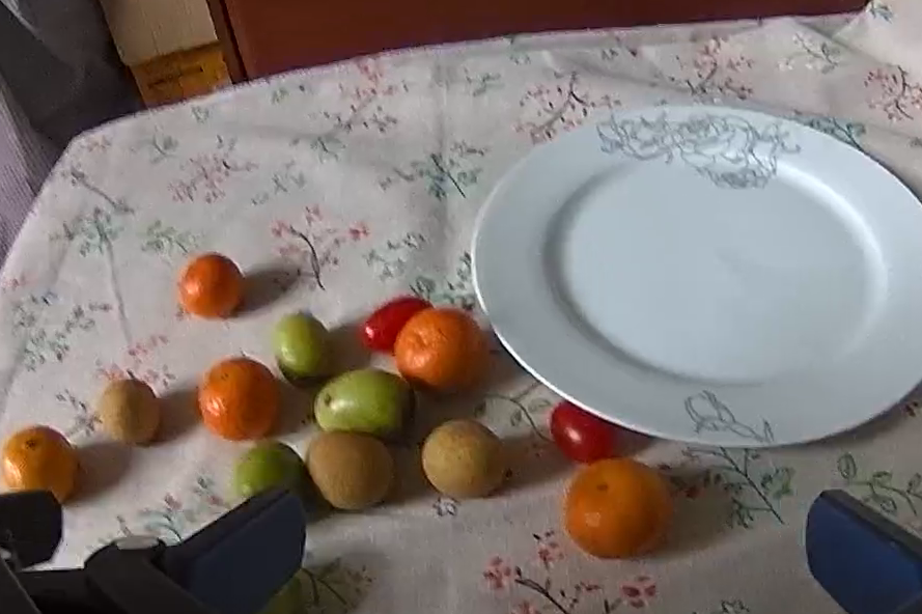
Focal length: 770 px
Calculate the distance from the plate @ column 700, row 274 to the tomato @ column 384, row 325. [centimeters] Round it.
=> ~13 cm
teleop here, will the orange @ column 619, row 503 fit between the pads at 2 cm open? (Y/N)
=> N
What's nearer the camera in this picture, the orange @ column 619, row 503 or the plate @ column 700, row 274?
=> The orange
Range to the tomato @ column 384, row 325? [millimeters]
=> ~299 mm
